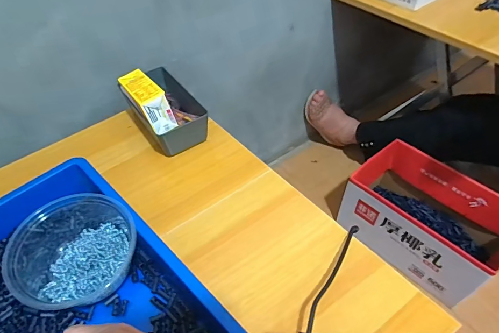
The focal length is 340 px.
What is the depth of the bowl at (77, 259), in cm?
39.1
